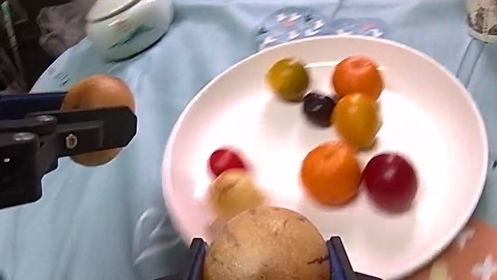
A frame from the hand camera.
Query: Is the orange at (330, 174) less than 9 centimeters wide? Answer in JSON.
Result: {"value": true}
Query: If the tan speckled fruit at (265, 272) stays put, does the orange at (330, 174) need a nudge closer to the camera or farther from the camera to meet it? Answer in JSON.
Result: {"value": "closer"}
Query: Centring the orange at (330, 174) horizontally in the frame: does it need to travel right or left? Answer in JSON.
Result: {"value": "left"}
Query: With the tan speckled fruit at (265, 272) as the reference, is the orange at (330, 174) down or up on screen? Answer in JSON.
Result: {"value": "up"}
